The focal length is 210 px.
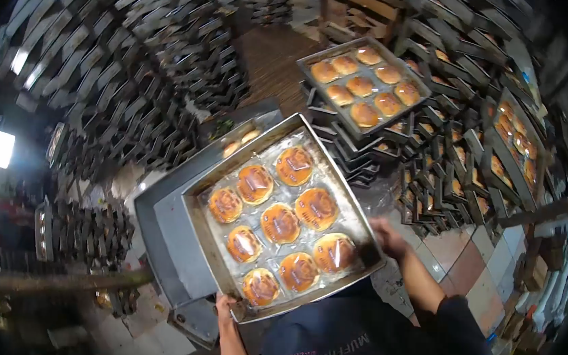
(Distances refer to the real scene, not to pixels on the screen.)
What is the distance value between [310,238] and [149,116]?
3.594 ft

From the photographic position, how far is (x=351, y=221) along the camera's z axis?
480mm

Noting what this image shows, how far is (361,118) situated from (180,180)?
787mm

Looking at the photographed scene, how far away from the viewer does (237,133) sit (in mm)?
813

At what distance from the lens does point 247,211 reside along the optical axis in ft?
1.830

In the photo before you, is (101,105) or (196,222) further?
(101,105)

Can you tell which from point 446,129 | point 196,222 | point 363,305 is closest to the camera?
point 363,305

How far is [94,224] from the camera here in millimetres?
1191

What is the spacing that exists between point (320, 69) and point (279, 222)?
0.608m

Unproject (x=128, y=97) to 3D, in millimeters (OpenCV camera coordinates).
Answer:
(-848, -445, 845)

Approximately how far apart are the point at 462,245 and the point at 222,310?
188.4 cm

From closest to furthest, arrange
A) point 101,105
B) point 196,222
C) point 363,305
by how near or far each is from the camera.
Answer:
point 363,305
point 196,222
point 101,105

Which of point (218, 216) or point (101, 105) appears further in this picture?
point (101, 105)

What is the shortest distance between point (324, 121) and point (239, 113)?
101.9 cm

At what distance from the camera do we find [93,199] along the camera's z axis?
1.837m

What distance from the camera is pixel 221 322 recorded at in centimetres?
44.2

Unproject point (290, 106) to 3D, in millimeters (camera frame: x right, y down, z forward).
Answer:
(55, -597, 1682)

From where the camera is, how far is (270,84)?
184.6 centimetres

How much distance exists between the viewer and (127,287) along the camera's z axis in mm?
1199

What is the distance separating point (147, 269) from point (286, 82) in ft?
6.547

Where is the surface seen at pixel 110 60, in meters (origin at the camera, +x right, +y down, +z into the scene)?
(-0.855, -0.588, 0.632)

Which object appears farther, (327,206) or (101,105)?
(101,105)

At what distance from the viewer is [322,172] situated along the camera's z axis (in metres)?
0.517
